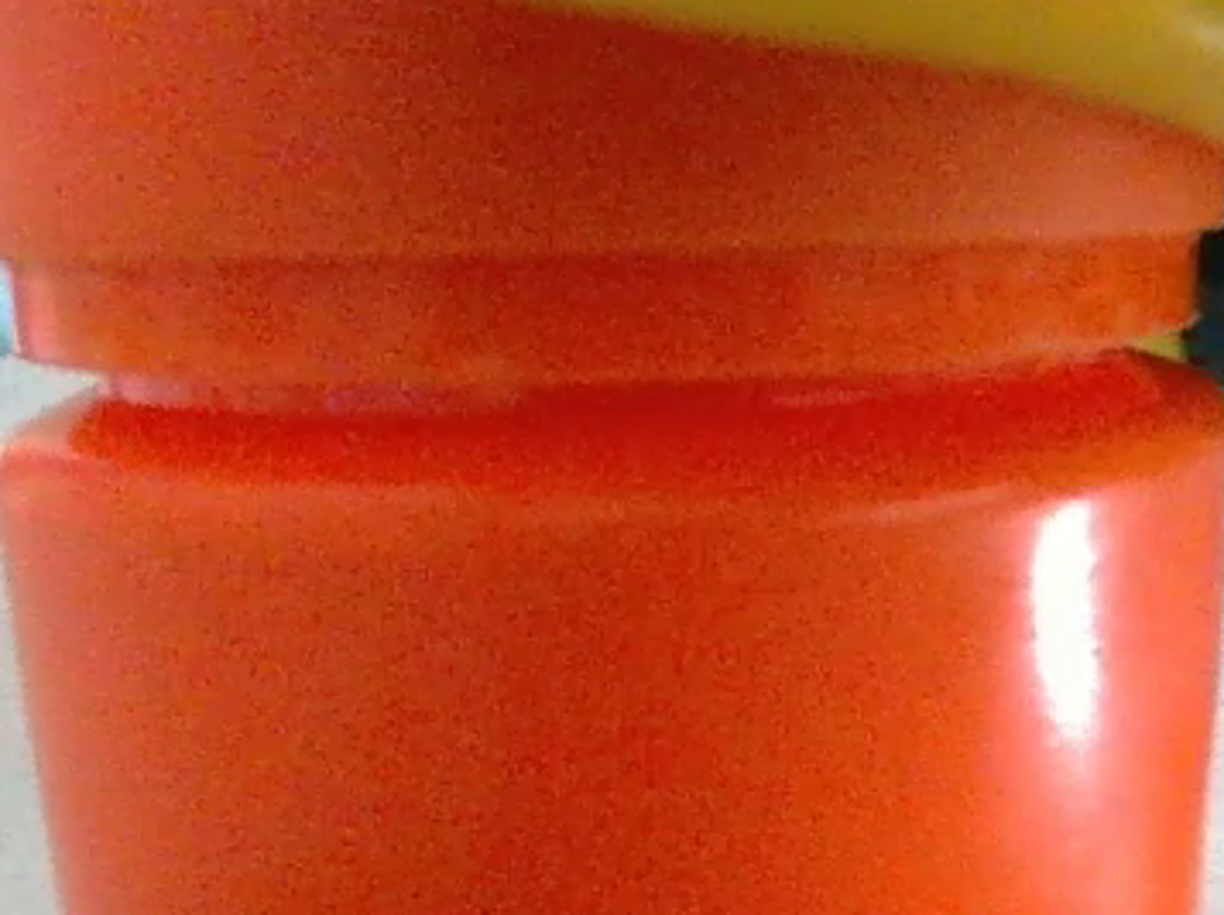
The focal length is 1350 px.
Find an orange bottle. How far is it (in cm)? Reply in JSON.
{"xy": [615, 550], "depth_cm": 4.6}
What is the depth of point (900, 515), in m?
0.046
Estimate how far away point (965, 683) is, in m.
0.049
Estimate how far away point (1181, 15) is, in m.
0.035
